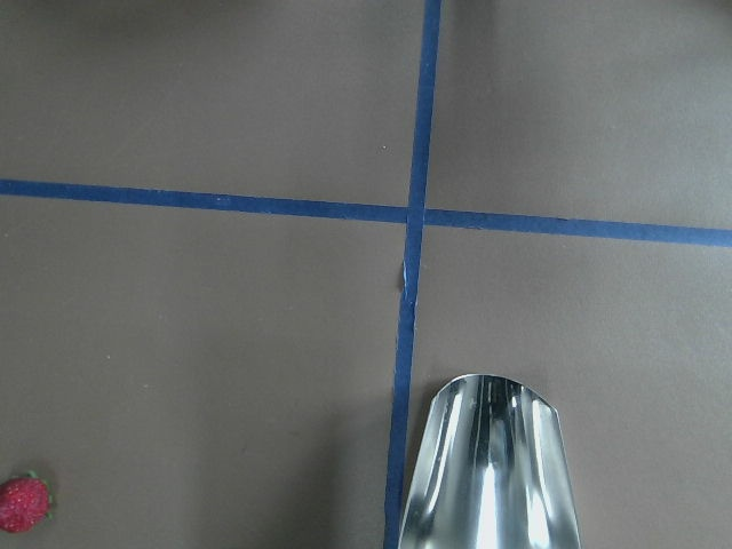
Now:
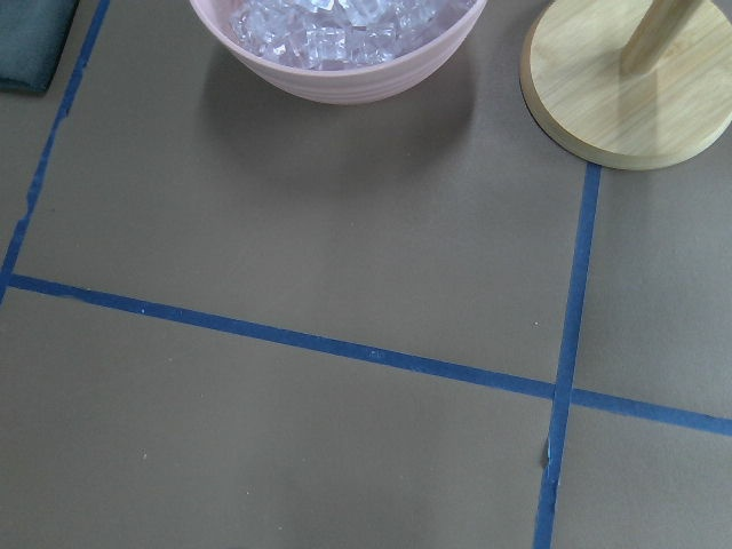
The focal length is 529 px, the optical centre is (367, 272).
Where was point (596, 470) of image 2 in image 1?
[452, 286]
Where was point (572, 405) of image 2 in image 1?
[425, 226]
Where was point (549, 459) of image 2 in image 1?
[406, 281]
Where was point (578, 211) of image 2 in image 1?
[421, 20]
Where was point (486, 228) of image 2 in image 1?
[325, 51]
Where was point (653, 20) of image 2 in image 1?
out of view
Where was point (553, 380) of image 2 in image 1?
[405, 203]
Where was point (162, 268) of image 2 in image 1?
out of view
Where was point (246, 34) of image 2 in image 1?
out of view
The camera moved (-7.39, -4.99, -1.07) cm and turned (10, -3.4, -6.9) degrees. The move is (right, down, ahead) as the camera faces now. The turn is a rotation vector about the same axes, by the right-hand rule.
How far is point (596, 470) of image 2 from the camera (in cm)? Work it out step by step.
Match in image 1: (452, 286)
Lens distortion: small
Corrected for the turn = (452, 286) rotated by (-10, 3.4, 6.9) degrees = (479, 393)
Disparity in x = 479 - 596 = -117 px
Pixels from centre = 479 - 367 = 112 px
Depth = (focal length * move right - pixels from centre * move ahead) / disparity = (529 * (-7.39) - 112 * (-1.07)) / (-117) = (-3909.31 - (-119.84)) / (-117) = -3789.47 / (-117) = 32.4 cm
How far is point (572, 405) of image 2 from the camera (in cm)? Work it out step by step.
Match in image 1: (425, 226)
Lens distortion: small
Corrected for the turn = (425, 226) rotated by (-10, 3.4, 6.9) degrees = (457, 328)
Disparity in x = 457 - 572 = -115 px
Pixels from centre = 457 - 367 = 90 px
Depth = (focal length * move right - pixels from centre * move ahead) / disparity = (529 * (-7.39) - 90 * (-1.07)) / (-115) = (-3909.31 - (-96.3)) / (-115) = -3813.01 / (-115) = 33.2 cm
